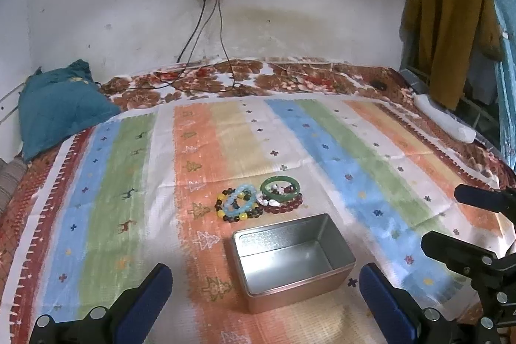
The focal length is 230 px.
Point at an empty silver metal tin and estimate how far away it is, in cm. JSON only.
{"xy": [292, 260], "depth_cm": 33.6}
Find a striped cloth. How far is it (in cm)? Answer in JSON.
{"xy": [131, 188], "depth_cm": 42.1}
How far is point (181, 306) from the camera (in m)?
0.268
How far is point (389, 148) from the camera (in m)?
0.623
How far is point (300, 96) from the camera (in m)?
0.838
